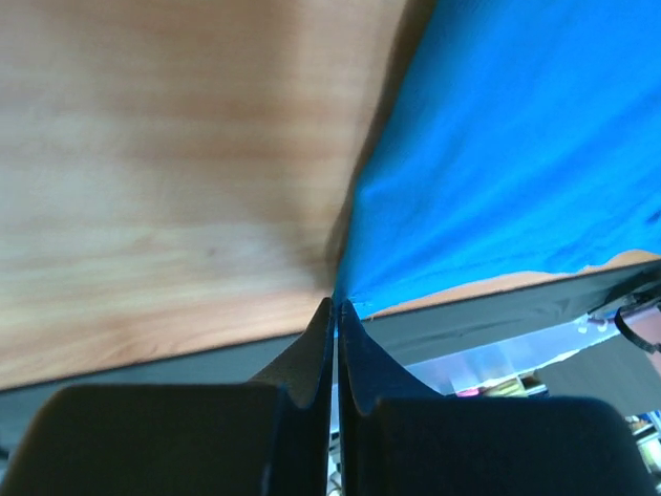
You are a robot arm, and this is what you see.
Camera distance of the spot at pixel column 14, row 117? 6.3 centimeters
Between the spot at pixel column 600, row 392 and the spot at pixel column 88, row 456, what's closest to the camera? the spot at pixel column 88, row 456
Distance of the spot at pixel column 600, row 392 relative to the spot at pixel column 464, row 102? 268.3 centimeters
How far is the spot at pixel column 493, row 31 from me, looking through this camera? 7.0 centimeters
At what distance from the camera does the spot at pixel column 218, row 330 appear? 16.3 centimeters
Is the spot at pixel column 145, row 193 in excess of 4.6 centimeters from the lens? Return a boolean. true
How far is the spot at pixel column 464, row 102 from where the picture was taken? 8.3 centimeters
